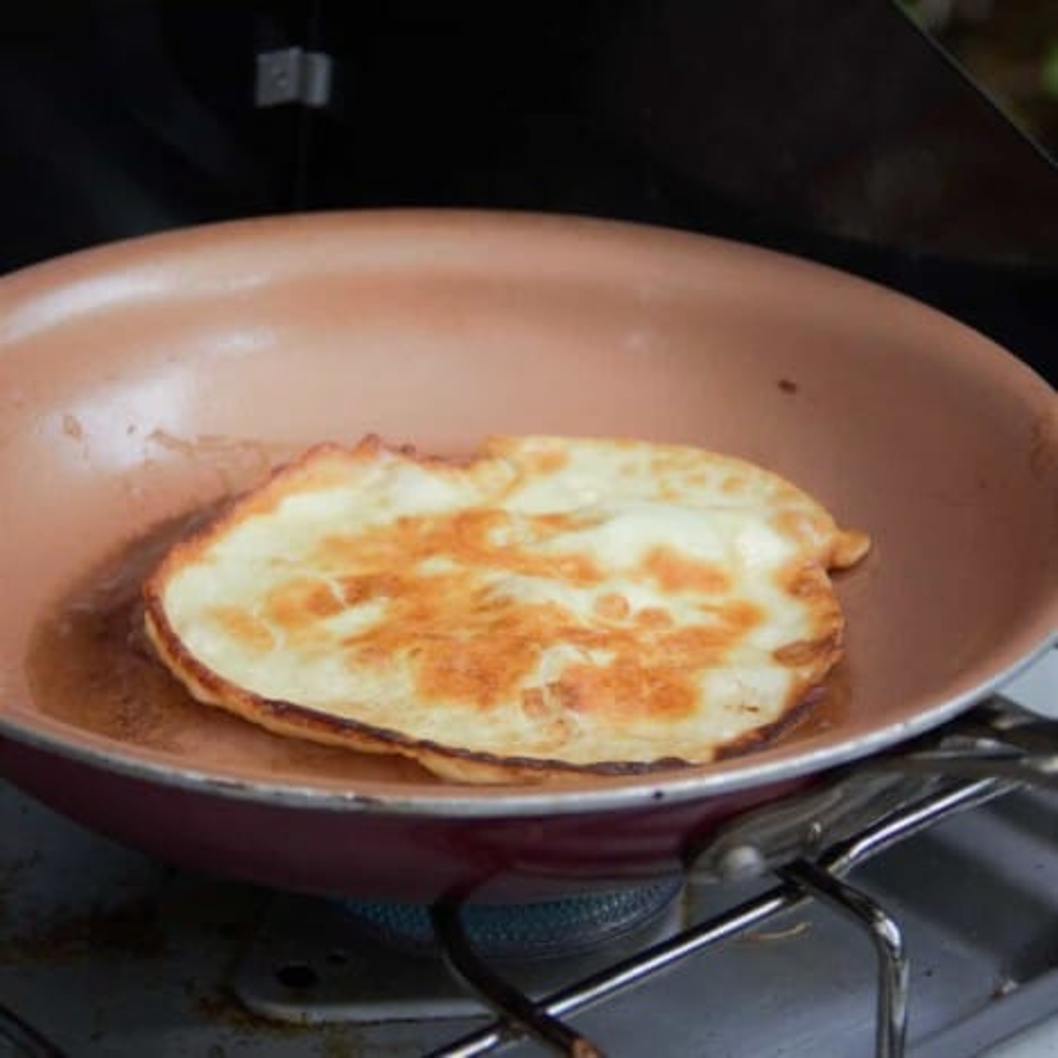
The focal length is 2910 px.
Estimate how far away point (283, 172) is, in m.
0.954
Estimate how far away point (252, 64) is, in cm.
91.9
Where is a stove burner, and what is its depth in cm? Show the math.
Position in the image: (521, 923)
Endpoints: (362, 928), (670, 905)
Size in the image = √((670 − 362)² + (928 − 905)²) = 309 px
True size ≈ 7.5 cm
Depth = focal length × true size ÷ size in the image = 2910 × 7.5 ÷ 309 = 70.6 cm
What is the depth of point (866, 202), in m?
0.838
